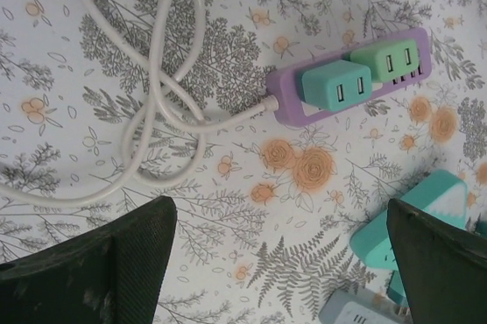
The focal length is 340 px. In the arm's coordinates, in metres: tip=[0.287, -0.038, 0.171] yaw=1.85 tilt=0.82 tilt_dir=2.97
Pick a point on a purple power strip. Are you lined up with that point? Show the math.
Purple power strip: at (292, 112)
Where the gripper would land if lowered vertically: (203, 157)
Gap right in the picture ≈ 0.069 m
Gap up in the picture ≈ 0.037 m
Picture right, in the arm's axes = (cos(yaw), sin(yaw)) = (cos(1.85), sin(1.85)) = (-0.276, 0.961)
Picture up, in the arm's axes = (-sin(yaw), cos(yaw)) = (-0.961, -0.276)
Move = gap right · picture right + gap up · picture up = 0.069 · (-0.276, 0.961) + 0.037 · (-0.961, -0.276) = (-0.055, 0.056) m
Goal = tip + move = (0.287, -0.038) + (-0.055, 0.056) = (0.232, 0.018) m
Length of the move = √((-0.055)² + 0.056²) = 0.078 m
Lined up (within 0.02 m)? 0.078 ≥ 0.02, so no
